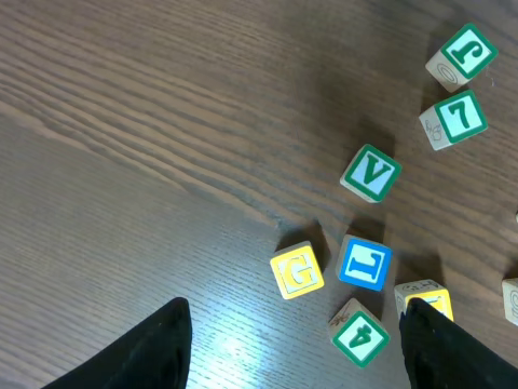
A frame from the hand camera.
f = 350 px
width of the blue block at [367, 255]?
3.2 cm
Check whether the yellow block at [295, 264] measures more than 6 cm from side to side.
no
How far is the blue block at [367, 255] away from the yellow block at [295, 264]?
4.9 cm
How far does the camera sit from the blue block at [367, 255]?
23.8 cm
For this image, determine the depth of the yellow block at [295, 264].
23.9 cm
